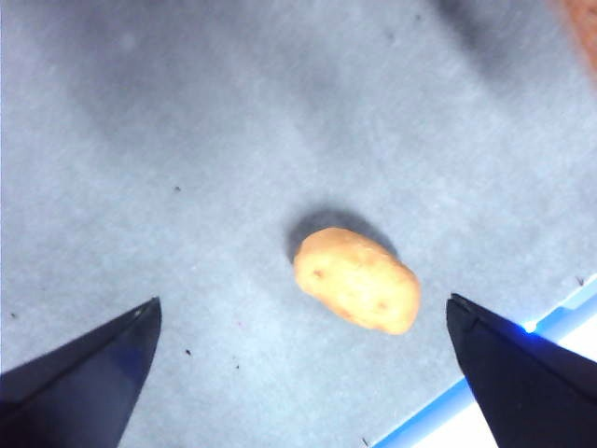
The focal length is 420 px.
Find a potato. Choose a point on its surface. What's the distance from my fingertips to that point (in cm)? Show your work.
Where the fingertips would meet: pixel (305, 310), depth ≈ 13.3 cm
Potato: pixel (342, 268), depth ≈ 27.4 cm
Forward = object depth - fingertip depth = 27.4 - 13.3 = 14.1 cm
Right of the fingertips ≈ 2.4 cm
Down from the fingertips ≈ 0.1 cm
Distance = √(forward² + right² + down²) = √(14.1² + 2.4² + 0.1²) = 14.3 cm
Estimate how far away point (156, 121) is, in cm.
30.4
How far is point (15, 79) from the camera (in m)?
0.29
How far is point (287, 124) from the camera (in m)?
0.31
